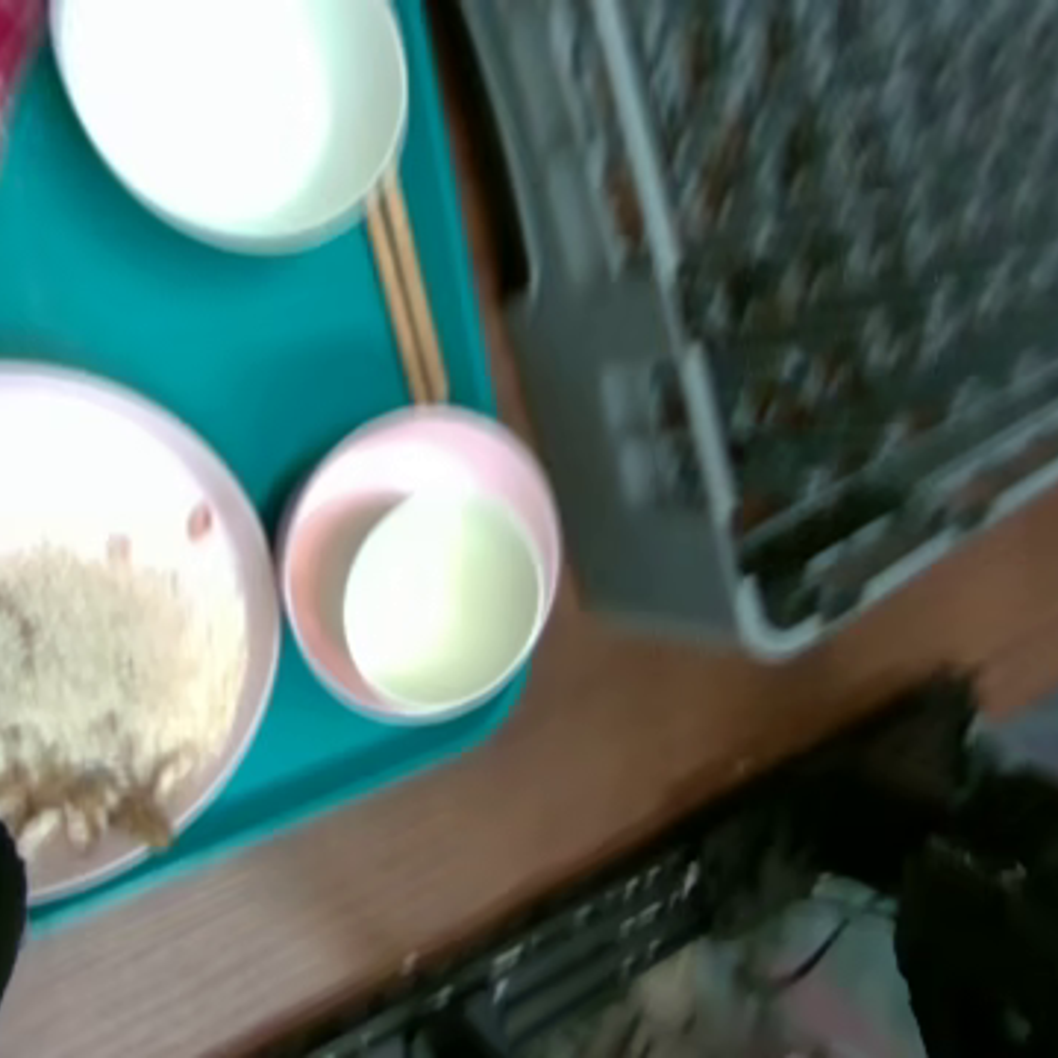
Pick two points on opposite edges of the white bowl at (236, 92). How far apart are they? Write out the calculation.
True size: about 10.8 cm
Edge pixels: (83, 126), (404, 126)
Size in the image = 404 - 83 = 321 px
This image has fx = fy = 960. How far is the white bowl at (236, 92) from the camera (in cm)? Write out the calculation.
Distance from the camera = focal length * true size / size in the image = 960 * 10.8 / 321 = 32.3 cm
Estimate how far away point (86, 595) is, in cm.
34.0
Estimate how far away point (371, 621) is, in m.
0.341
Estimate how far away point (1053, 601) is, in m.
0.658
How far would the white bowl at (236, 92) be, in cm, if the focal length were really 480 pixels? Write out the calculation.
Distance from the camera = focal length * true size / size in the image = 480 * 10.8 / 321 = 16.1 cm
